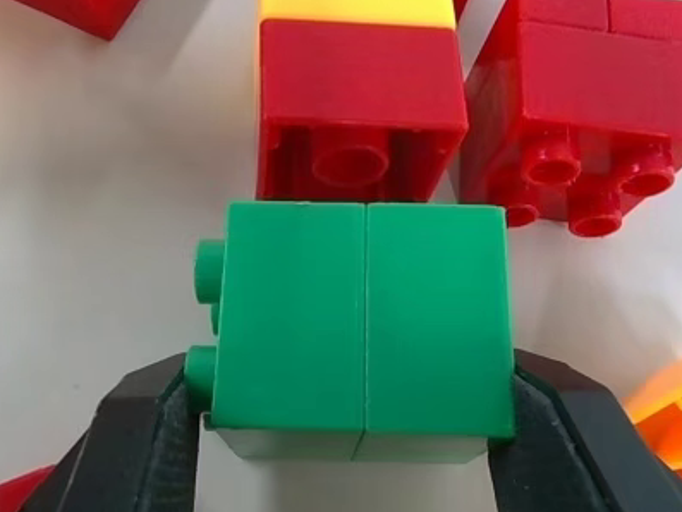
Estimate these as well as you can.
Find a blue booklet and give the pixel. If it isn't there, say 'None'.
None

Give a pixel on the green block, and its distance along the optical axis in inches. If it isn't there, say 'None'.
[359, 330], 3.3 inches

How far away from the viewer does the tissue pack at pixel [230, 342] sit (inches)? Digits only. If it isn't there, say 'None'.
None

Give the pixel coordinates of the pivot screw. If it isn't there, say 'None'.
None

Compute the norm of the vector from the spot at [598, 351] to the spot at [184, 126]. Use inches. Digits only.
3.5

